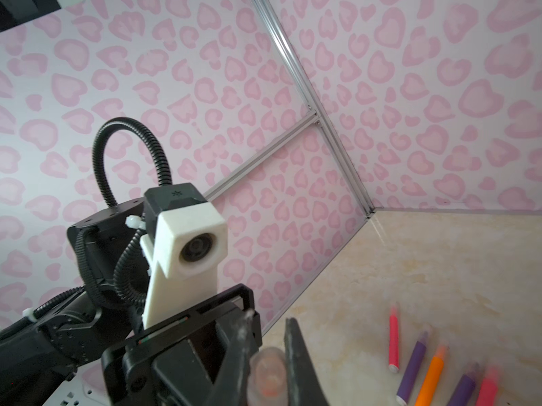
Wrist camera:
Operator: Work out how much farther the orange pen seen at (431, 376) lies from the camera than the cap seen at (266, 372) does. Answer in cm.
Robot: 28.6cm behind.
Operator: Work out how much farther the beige marble table seen at (468, 267) lies from the camera than the purple pen seen at (414, 365) does. Answer in cm.
Robot: 9.5cm behind.
Operator: Work out how much farther pixel (134, 169) lies from the camera than pixel (156, 298) does. Answer in cm.
Robot: 46.8cm behind.
Operator: Work out how much farther pixel (151, 113) lies from the camera than pixel (178, 283) does. Answer in cm.
Robot: 48.0cm behind.
Operator: Work out how much farther pixel (35, 35) lies from the camera than pixel (434, 316) does. Answer in cm.
Robot: 7.9cm behind.
Operator: Work out how much farther pixel (29, 233) lies from the camera than the pink pen seen at (394, 337) does. Answer in cm.
Robot: 8.3cm behind.
Operator: How far are the beige marble table seen at (468, 267) and the pink pen seen at (394, 337) from each other, in cm?
Robot: Somewhere around 20.8cm.
